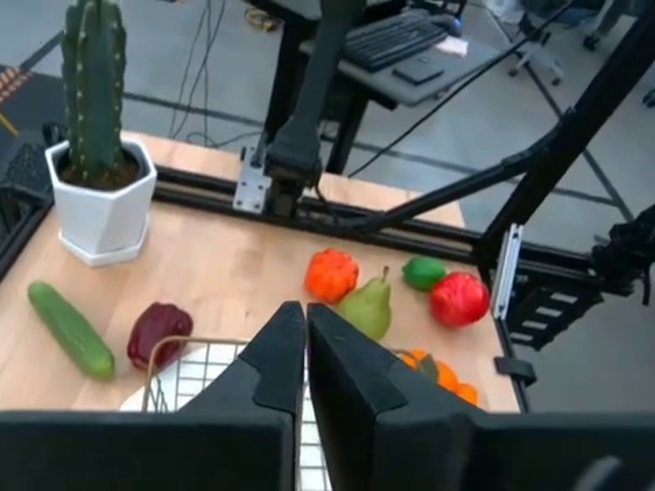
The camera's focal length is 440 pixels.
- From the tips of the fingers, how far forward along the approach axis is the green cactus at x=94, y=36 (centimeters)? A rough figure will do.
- 38 centimeters
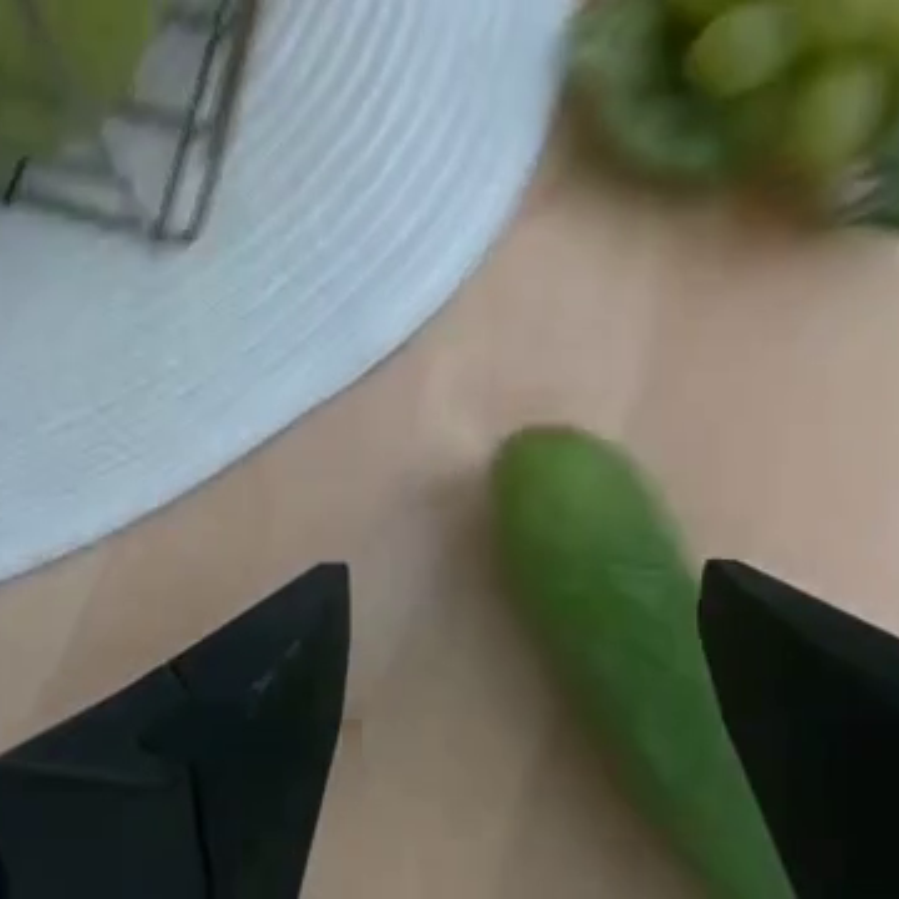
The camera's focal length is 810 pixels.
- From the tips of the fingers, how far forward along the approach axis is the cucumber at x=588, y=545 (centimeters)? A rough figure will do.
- 3 centimeters
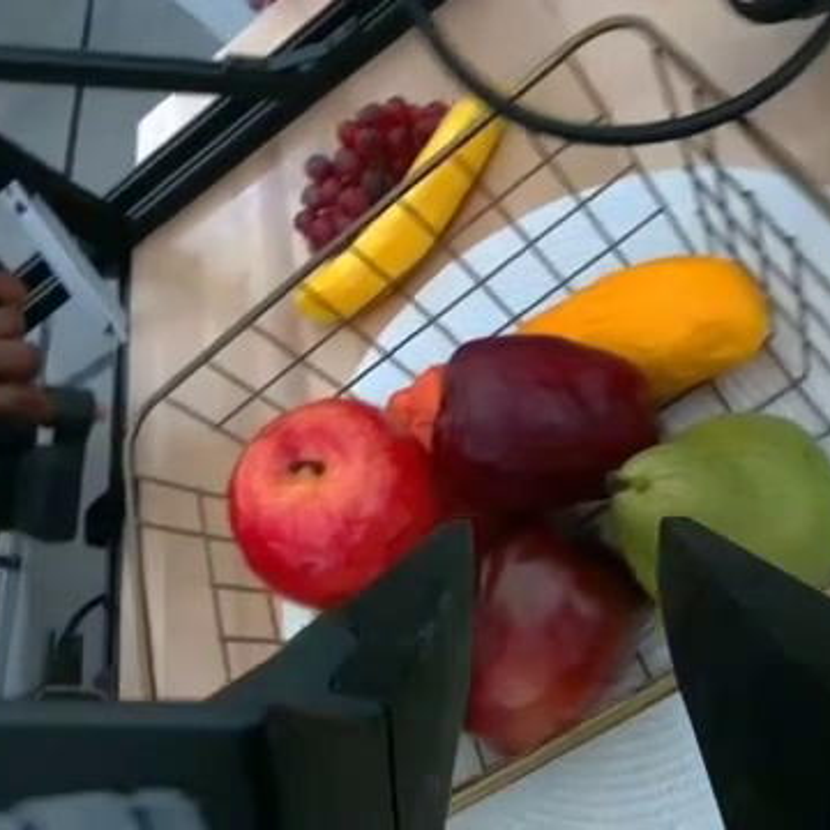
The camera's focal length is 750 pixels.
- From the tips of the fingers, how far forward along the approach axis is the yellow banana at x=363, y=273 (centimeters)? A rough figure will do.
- 36 centimeters
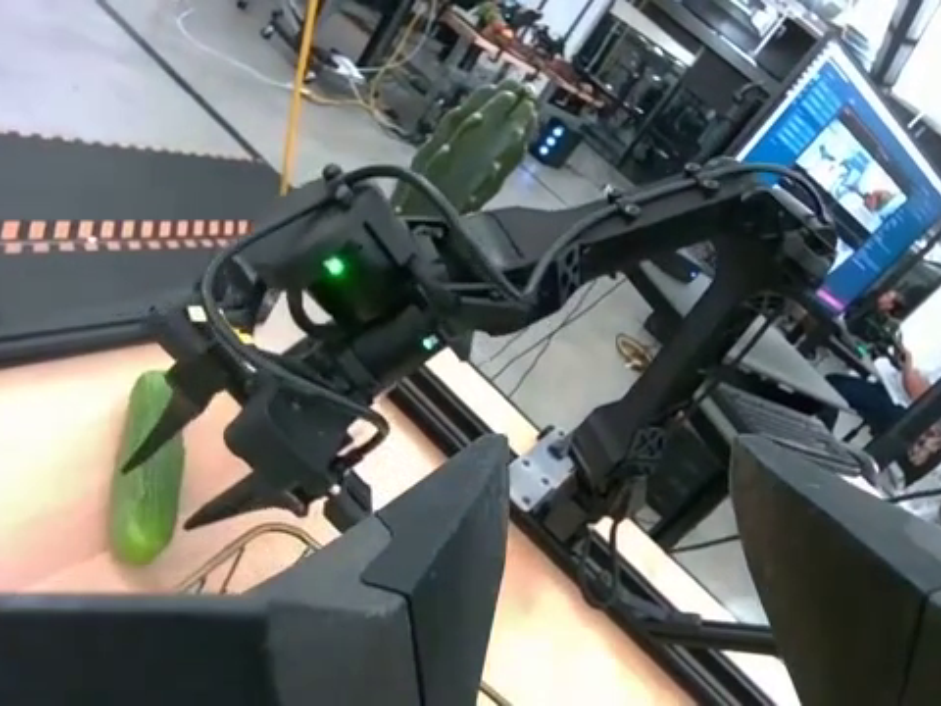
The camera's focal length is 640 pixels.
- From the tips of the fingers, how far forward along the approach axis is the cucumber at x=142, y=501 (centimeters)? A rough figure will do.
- 25 centimeters
